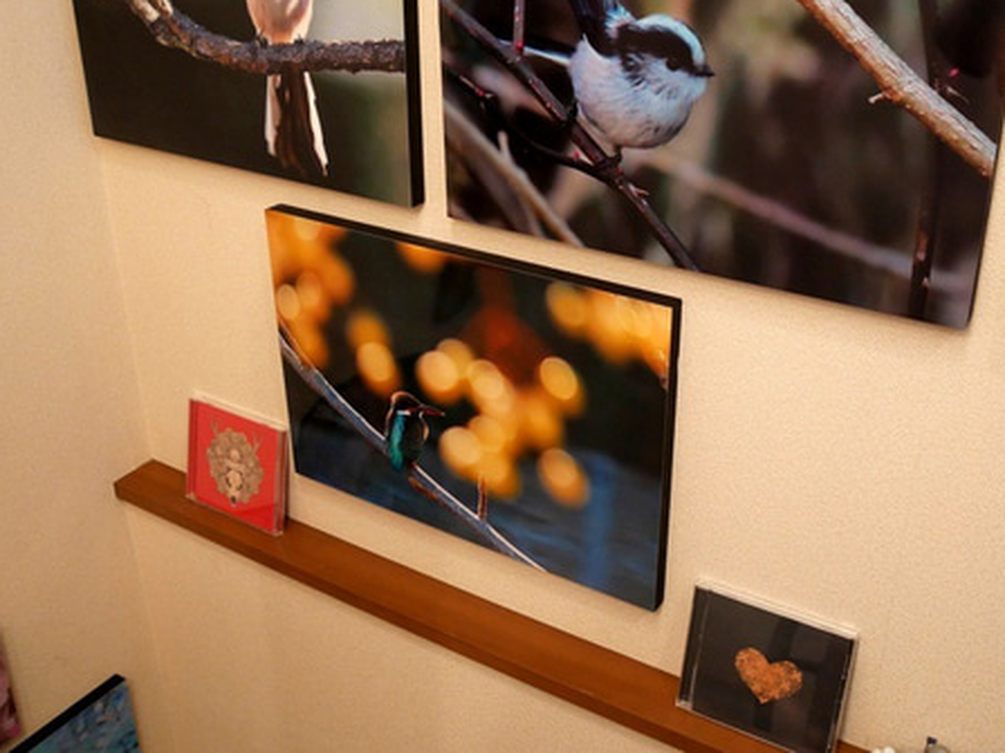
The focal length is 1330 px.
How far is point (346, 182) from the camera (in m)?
1.468
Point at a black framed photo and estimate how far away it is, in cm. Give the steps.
Position in the image: (734, 54)
Endpoints: (443, 5), (1003, 99)
Size in the image = sqrt((1003 - 443)^2 + (99 - 5)^2) = 568 px
True size ≈ 51.0 cm
Depth = focal length * true size / size in the image = 1330 * 51.0 / 568 = 119.4 cm
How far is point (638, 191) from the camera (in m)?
1.282
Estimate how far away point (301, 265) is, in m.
1.550
